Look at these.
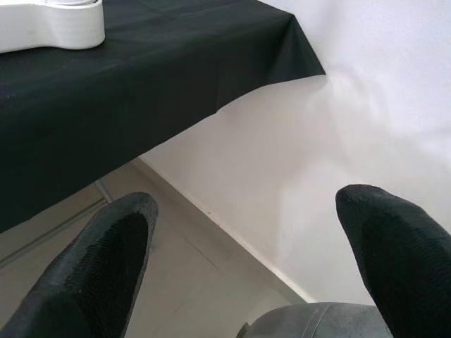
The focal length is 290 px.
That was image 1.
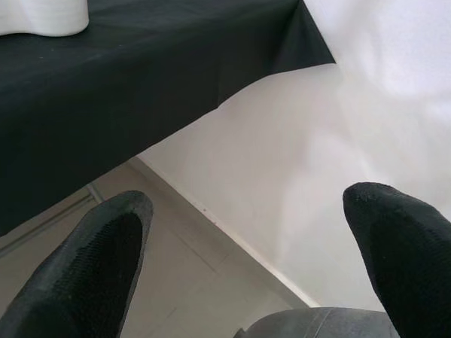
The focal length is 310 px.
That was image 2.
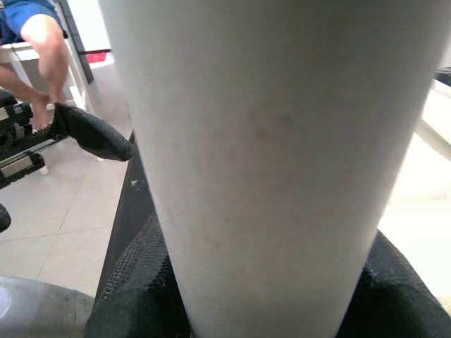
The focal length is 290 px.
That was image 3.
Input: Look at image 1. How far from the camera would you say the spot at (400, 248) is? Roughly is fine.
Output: 3 in
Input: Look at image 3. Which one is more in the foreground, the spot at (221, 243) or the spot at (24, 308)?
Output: The spot at (221, 243)
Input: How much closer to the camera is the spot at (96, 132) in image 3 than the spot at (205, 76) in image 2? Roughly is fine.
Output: 6 in
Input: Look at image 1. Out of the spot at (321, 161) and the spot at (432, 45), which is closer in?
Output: The spot at (432, 45)
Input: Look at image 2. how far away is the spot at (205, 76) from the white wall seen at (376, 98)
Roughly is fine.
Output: 11 in
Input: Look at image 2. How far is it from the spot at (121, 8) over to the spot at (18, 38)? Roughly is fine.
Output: 4 in
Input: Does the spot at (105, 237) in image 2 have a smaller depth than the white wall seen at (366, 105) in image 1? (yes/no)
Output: Yes
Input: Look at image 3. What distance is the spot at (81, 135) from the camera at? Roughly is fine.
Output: 9 in
